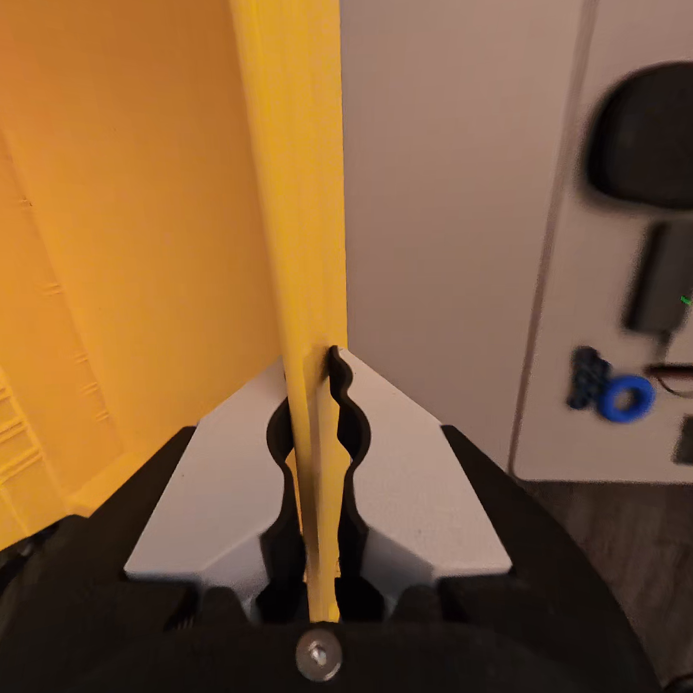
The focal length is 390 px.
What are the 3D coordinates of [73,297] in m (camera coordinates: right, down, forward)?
(-0.167, -0.028, 0.232)

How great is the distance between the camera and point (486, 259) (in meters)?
0.480

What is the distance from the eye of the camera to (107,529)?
0.064 metres

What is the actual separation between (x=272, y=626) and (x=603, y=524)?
170.4 cm

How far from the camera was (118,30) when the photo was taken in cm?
17.5

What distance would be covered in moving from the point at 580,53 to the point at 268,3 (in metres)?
0.491

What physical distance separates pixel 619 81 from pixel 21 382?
0.624m

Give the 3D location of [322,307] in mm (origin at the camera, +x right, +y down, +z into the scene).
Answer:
(-8, -12, 128)

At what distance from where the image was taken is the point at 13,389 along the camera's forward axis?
215mm

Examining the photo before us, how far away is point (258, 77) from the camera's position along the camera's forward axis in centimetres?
8.4

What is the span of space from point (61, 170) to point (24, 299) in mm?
75

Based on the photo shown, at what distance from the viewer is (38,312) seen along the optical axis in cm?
22.4

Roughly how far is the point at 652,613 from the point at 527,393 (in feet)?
5.206

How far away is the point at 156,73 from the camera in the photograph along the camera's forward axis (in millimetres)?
178

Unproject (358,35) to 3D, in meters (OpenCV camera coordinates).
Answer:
(0.010, -0.307, 0.425)

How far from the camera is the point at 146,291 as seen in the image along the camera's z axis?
0.219 metres

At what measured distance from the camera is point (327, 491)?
0.139m
